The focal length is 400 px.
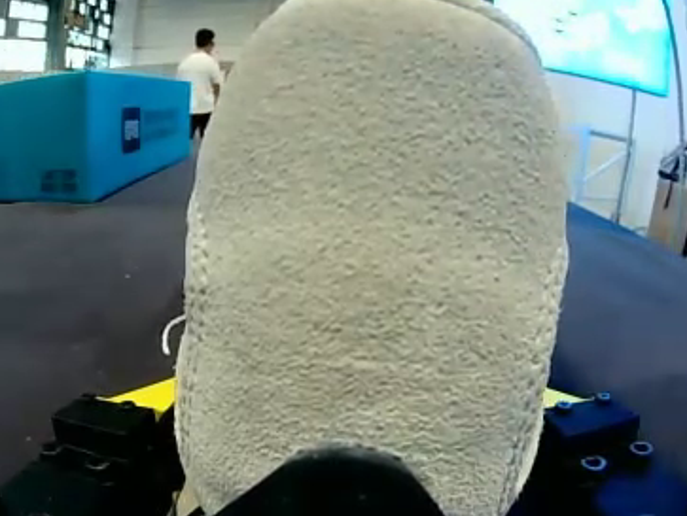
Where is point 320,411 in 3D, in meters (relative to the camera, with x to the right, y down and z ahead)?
(-0.003, 0.022, 0.055)

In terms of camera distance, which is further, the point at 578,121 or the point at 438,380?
the point at 578,121

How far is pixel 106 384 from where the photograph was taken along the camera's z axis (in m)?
0.135

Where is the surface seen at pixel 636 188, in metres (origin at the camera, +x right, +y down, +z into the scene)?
(2.545, -0.555, 2.756)

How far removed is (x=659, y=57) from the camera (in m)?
1.422

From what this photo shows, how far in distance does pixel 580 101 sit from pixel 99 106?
3600 mm

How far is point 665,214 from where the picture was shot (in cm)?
217.7

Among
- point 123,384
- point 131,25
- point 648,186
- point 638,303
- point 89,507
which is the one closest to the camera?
point 89,507

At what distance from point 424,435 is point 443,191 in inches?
1.38

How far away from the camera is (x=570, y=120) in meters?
2.965

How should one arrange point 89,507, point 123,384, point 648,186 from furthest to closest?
point 648,186 → point 123,384 → point 89,507

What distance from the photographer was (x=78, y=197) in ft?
1.147

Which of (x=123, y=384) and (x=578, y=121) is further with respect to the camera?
(x=578, y=121)

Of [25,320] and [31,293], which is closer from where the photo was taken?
[25,320]

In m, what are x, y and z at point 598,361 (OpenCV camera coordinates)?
(0.130, 0.056, 0.171)

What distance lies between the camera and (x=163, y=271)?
237mm

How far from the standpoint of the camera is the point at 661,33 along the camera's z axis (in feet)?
4.479

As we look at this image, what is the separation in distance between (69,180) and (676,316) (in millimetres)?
556

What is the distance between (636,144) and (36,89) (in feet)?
12.329

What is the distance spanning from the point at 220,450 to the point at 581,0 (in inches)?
91.10

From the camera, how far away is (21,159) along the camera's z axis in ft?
1.069

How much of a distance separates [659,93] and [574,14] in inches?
24.60

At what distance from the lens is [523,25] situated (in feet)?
5.374
